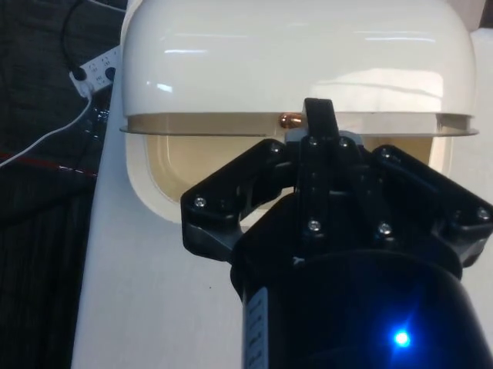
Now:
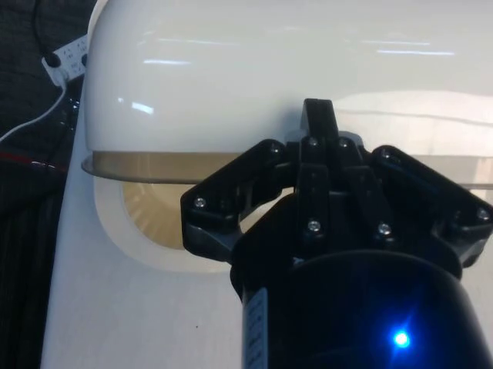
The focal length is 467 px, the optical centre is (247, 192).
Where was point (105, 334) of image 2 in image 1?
[132, 294]
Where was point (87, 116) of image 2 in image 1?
[124, 92]
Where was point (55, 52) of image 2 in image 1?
[81, 67]
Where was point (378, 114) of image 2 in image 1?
[336, 84]
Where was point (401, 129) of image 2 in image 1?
[353, 94]
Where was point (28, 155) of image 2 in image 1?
[57, 160]
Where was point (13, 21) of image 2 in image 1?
[43, 40]
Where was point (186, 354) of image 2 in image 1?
[201, 312]
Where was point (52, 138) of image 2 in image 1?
[79, 145]
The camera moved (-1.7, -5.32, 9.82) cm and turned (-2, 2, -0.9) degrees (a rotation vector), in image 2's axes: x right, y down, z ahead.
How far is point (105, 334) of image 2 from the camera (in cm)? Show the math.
Match in image 1: (132, 294)
Lens distortion: small
With the camera's turn undone = (132, 294) rotated by (2, -2, 0.9) degrees = (114, 276)
Disparity in y = 276 - 334 = -58 px
Pixels from centre = 276 - 192 = 84 px
Depth = (focal length * move down - pixels from centre * move ahead) / disparity = (467 * (-5.32) - 84 * 9.82) / (-58) = (-2484.44 - 824.88) / (-58) = -3309.32 / (-58) = 57.1 cm
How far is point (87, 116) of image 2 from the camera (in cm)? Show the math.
Match in image 1: (124, 92)
Lens distortion: small
With the camera's turn undone = (124, 92) rotated by (2, -2, 0.9) degrees = (107, 72)
Disparity in y = 72 - 116 = -44 px
Pixels from centre = 72 - 192 = -120 px
Depth = (focal length * move down - pixels from centre * move ahead) / disparity = (467 * (-5.32) - (-120) * 9.82) / (-44) = (-2484.44 - (-1178.4)) / (-44) = -1306.04 / (-44) = 29.7 cm
